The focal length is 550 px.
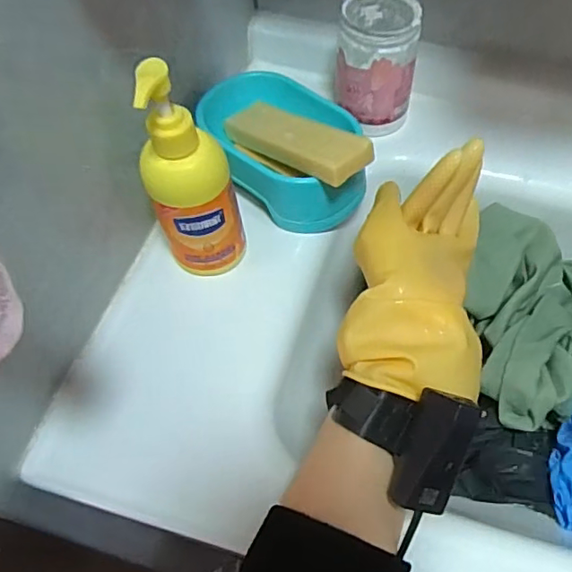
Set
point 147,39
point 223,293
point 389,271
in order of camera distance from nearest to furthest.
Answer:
1. point 389,271
2. point 147,39
3. point 223,293

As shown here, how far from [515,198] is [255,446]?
0.346m

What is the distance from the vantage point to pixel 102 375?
17.34 inches

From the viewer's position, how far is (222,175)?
0.417 m

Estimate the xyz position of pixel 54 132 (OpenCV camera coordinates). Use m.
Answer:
(-0.147, -0.097, 0.380)

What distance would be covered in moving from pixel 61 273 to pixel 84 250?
26mm

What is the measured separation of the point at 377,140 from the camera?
569 mm

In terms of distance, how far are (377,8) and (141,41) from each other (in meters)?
0.231

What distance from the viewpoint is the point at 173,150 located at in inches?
15.26

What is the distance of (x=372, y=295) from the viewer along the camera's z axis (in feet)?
1.168

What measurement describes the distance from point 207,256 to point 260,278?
2.32 inches

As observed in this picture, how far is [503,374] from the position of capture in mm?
442

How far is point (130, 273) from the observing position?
49.3 cm

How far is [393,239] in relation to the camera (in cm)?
38.1

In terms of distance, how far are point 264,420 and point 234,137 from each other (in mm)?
259

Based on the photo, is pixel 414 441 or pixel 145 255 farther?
pixel 145 255

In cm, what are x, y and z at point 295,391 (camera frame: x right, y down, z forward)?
(0.9, 8.8, 45.3)

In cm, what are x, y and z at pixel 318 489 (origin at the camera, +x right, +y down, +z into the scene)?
(2.0, 12.3, 32.4)

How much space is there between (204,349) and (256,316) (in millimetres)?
53

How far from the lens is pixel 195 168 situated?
398mm

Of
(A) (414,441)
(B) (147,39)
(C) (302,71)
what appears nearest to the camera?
(A) (414,441)

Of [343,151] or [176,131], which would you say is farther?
[343,151]

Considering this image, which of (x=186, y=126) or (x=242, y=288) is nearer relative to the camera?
(x=186, y=126)
